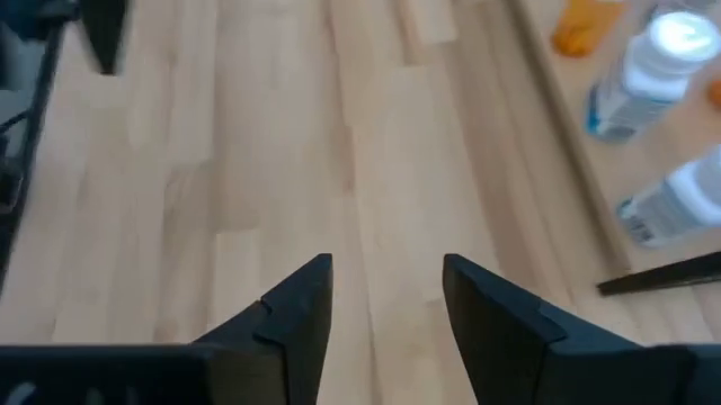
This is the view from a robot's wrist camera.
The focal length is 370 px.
Is the spot at (x=651, y=161) less than 20 in from the camera? Answer: yes
Which one is farther, camera-wise: the spot at (x=224, y=89) or the spot at (x=407, y=268)? Answer: the spot at (x=224, y=89)
Please compute the straight-line distance between the spot at (x=551, y=177) and the spot at (x=461, y=84). Use inches. Answer: 5.0 in
Which is closer to where the photo was taken from, the spot at (x=610, y=128) or the spot at (x=551, y=177)? Answer: the spot at (x=610, y=128)
how far between the spot at (x=610, y=128) and the spot at (x=651, y=161)
Use inches. Answer: 1.8 in
What's the distance between the spot at (x=224, y=89) and the spot at (x=407, y=268) in inches? Answer: 10.8 in
What's the range from the camera to the spot at (x=461, y=84) in inches? Answer: 14.8 in
Estimate the camera's range to the spot at (x=159, y=93). Use inches. Answer: 15.8 in
